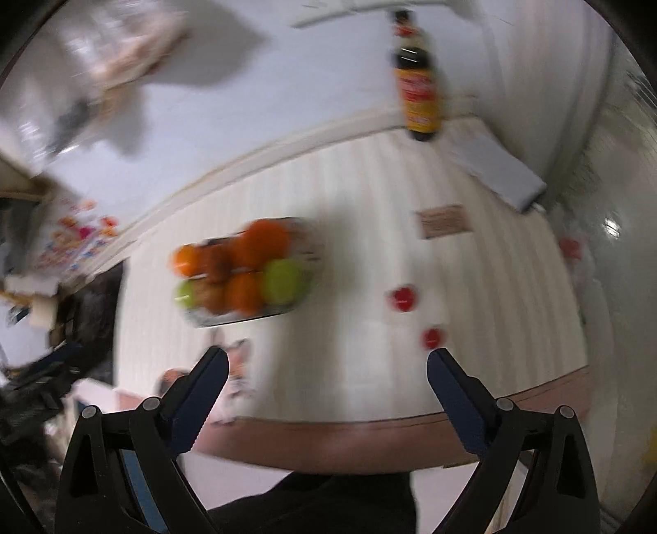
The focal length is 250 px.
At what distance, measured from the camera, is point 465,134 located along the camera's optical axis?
1.212 feet

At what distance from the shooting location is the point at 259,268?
0.344m

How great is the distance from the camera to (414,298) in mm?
297

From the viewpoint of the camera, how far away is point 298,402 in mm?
322

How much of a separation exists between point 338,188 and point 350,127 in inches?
5.48

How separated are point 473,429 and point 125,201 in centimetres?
77.7

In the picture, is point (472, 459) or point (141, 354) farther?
point (141, 354)

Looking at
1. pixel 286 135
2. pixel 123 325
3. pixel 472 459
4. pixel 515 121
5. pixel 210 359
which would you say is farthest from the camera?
pixel 123 325

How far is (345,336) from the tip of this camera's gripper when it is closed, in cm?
20.8

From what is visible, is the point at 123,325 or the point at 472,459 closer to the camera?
the point at 472,459

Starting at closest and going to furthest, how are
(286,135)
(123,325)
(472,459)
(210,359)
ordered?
(210,359)
(472,459)
(286,135)
(123,325)

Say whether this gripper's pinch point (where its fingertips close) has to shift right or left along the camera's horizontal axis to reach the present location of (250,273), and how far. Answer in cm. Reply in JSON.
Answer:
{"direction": "left", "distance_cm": 10.6}

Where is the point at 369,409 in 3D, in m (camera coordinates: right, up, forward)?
(0.055, -0.165, 0.289)

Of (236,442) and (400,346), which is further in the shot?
(236,442)

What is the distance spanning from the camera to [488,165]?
32.1 centimetres

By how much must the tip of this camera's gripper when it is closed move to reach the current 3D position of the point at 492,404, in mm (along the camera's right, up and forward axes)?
(56, -7, -63)

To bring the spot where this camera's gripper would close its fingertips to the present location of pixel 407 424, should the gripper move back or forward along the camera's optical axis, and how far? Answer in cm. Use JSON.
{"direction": "forward", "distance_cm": 13.7}

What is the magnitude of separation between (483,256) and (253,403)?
395 millimetres

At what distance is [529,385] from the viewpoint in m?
0.225

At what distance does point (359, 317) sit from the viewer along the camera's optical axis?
0.333m

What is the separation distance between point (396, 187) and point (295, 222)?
17.1cm

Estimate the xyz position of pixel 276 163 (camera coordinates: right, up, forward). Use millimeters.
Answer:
(-105, 243, 491)

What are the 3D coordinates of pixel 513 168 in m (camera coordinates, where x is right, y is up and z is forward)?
(0.304, 0.180, 0.302)

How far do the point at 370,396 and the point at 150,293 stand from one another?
545 mm

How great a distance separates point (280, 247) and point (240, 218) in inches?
7.34

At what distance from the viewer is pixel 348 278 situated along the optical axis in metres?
0.357

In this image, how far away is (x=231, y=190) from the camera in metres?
0.515
